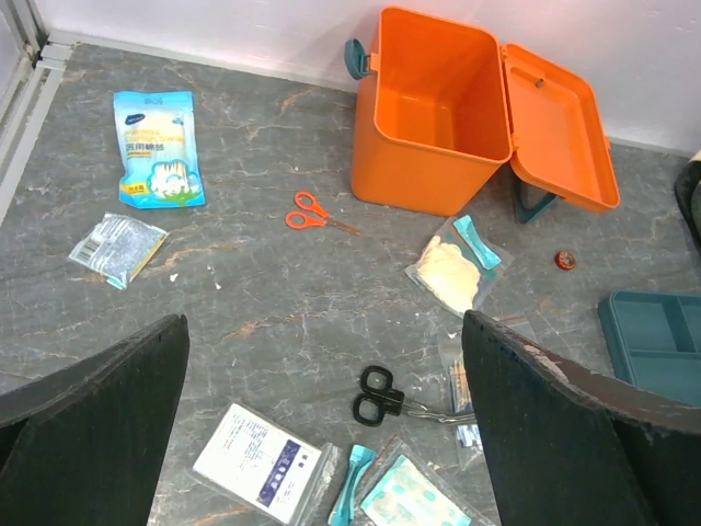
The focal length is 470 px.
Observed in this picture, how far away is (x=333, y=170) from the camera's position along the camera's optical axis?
60.9cm

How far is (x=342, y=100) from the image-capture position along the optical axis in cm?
66.7

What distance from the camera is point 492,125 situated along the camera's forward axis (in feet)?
1.875

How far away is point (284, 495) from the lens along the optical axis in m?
0.411

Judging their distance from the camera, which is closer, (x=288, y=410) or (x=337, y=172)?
(x=288, y=410)

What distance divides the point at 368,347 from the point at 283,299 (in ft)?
0.349

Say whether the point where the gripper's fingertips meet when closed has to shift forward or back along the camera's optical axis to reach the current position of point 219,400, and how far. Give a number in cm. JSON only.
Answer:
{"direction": "forward", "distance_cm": 30.5}

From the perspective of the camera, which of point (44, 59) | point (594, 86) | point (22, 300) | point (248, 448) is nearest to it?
point (248, 448)

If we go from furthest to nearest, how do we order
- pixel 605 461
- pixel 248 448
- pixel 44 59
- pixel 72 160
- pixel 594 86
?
pixel 594 86 → pixel 44 59 → pixel 72 160 → pixel 248 448 → pixel 605 461

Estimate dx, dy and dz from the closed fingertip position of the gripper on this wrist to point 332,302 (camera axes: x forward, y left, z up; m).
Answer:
(0.379, 0.012, -0.025)

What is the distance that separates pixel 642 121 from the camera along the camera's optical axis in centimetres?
76.7

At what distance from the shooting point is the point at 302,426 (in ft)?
1.517

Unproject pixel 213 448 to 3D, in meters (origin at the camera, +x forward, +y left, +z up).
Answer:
(0.415, 0.123, -0.166)

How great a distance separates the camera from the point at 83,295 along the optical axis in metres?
0.466

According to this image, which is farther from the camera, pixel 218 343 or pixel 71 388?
pixel 218 343

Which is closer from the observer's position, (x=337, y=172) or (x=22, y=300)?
(x=22, y=300)

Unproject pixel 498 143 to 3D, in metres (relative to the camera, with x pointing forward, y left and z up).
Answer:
(0.544, -0.167, 0.136)

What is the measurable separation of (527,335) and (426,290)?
0.422 feet

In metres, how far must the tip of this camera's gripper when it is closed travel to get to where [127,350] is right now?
0.060

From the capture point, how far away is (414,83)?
0.682 metres

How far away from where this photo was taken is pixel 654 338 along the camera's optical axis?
0.613m

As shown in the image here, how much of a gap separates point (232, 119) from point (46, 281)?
0.963ft

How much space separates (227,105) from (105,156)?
166 millimetres

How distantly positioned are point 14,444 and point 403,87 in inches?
27.30

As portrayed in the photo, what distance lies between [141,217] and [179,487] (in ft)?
0.930

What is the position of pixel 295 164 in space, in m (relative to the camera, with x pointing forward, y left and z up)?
(0.598, 0.071, 0.124)

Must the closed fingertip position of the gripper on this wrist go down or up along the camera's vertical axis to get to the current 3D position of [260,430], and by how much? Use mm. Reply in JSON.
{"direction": "down", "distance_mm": 134}
